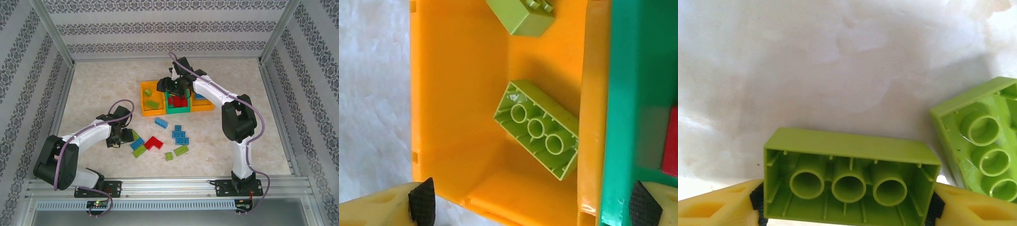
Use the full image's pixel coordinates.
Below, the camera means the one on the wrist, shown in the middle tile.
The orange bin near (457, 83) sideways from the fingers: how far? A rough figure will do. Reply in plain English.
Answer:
2 inches to the left to line up with the orange bin near (457, 83).
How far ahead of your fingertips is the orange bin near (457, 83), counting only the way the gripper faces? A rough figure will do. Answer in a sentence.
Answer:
The orange bin near (457, 83) is 4 inches ahead.
